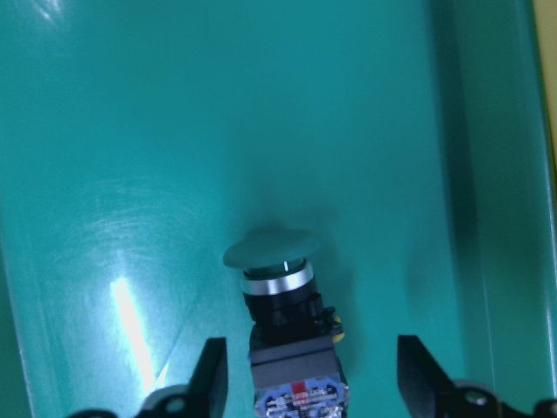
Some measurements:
Range to point (124, 149) (centimetres)?
17.9 cm
Range to point (500, 318) (centimetres)?
17.8 cm
Range to point (546, 317) (centimetres)?
16.2 cm
Range to point (432, 407) (centimetres)?
11.4 cm
Range to point (352, 17) (centimetres)?
17.6 cm
